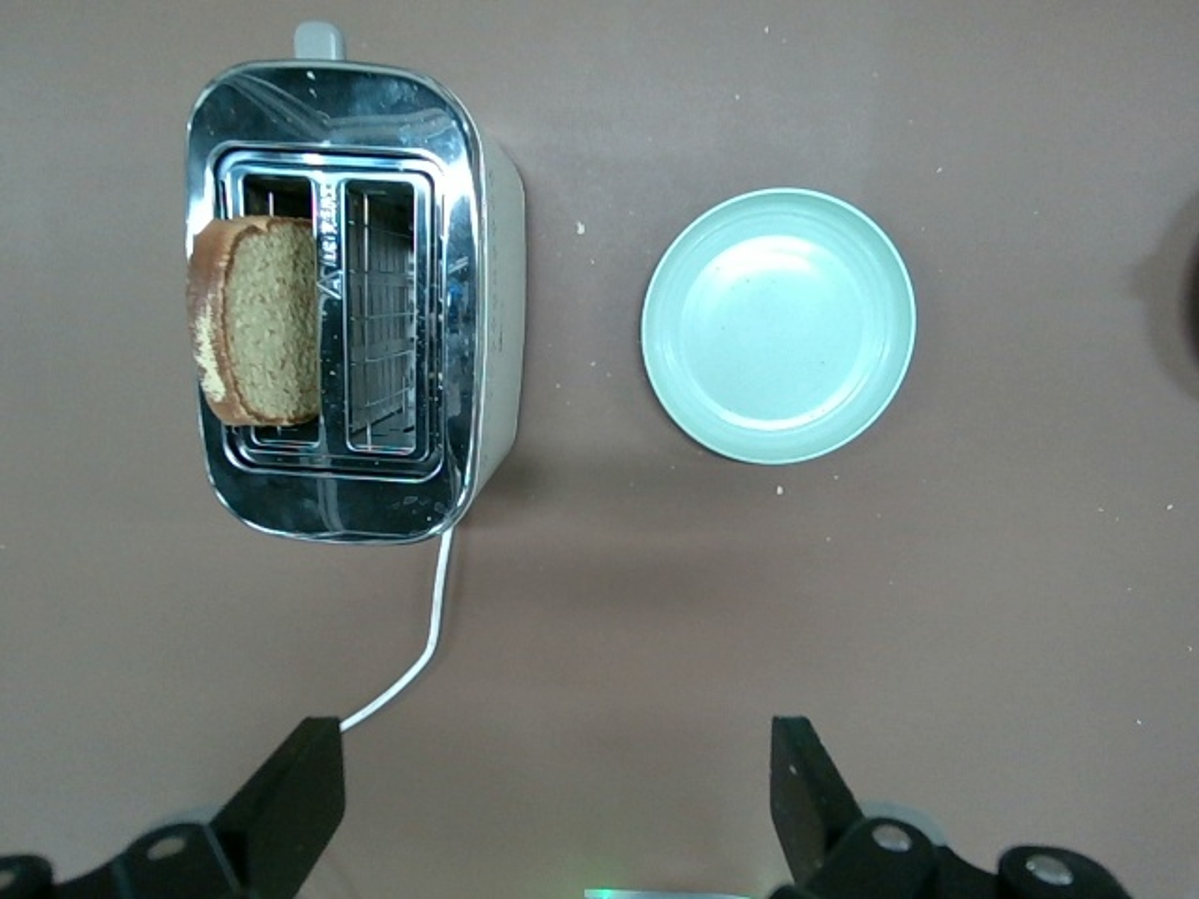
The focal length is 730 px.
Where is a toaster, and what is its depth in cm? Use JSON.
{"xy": [491, 281], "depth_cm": 38.6}
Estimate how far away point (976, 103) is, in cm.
51.1
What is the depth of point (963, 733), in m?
0.619
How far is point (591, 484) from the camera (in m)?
0.579
